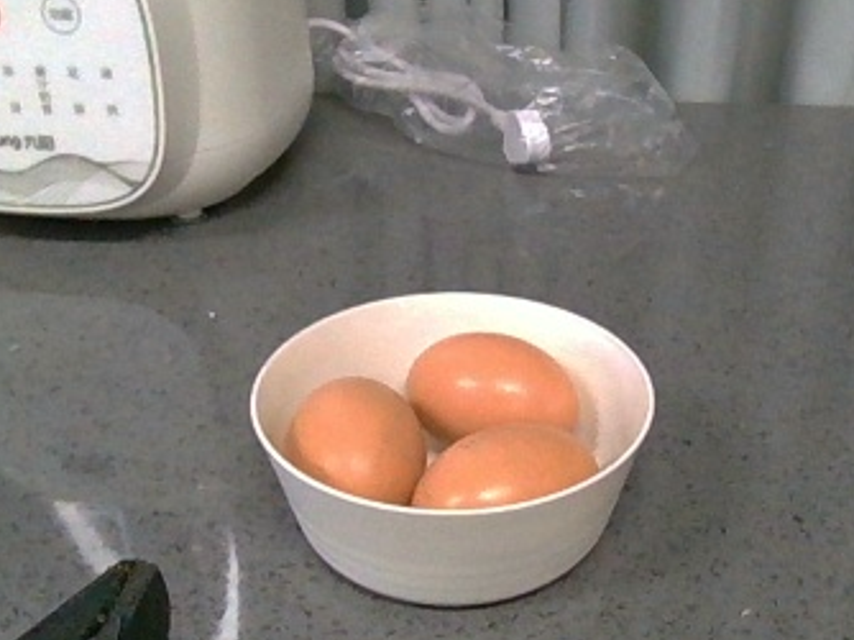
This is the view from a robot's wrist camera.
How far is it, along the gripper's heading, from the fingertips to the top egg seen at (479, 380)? 203mm
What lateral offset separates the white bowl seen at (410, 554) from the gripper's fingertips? 26mm to the left
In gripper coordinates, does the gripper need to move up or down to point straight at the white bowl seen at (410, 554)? down
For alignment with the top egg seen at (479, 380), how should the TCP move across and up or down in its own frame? 8mm to the left, 98mm down
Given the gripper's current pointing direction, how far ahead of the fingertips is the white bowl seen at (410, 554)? 132mm
